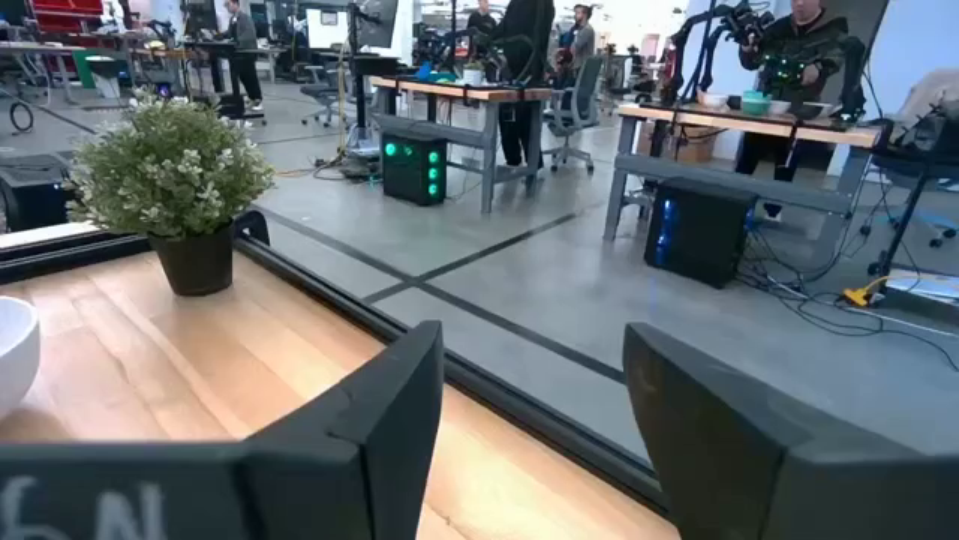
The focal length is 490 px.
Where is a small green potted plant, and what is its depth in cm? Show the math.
Position in the image: (171, 173)
Edge pixels: (141, 233), (224, 119)
Span in the image = sqrt((224 - 141)**2 + (233 - 119)**2) = 141 px
Real span ~ 14.9 cm
Depth = focal length * real span / span in the image = 490 * 14.9 / 141 = 51.8 cm
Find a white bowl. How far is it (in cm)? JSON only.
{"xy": [24, 375], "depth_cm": 35.0}
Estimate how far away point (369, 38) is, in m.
4.059
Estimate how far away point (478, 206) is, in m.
3.666
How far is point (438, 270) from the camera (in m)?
2.603
